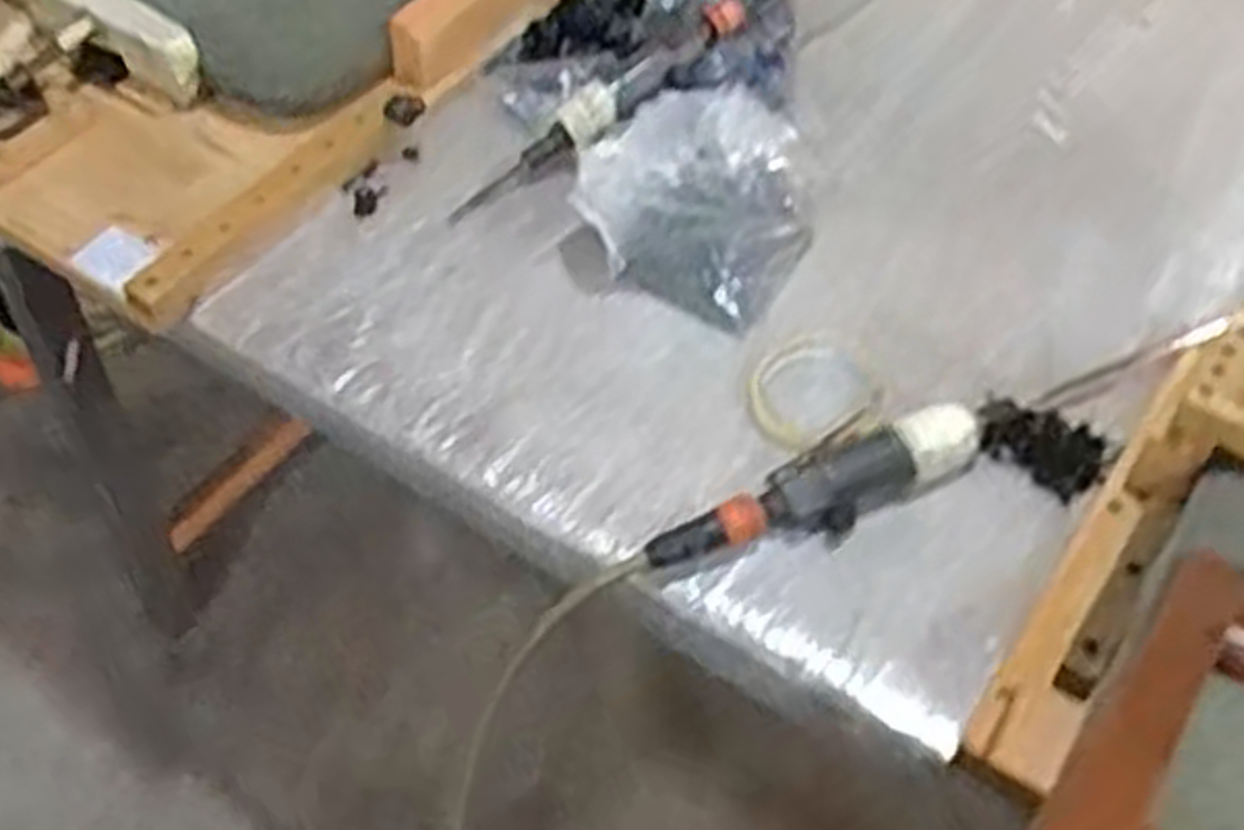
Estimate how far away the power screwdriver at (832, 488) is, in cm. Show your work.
Opposite edges: (655, 571), (975, 411)
Real size across the view ≈ 22.3 cm
Size in pixels = √((975 − 655)² + (571 − 411)²) = 358 px
Focal length ≈ 1390 px
Depth = focal length × real size / size in pixels = 1390 × 22.3 / 358 = 86.6 cm
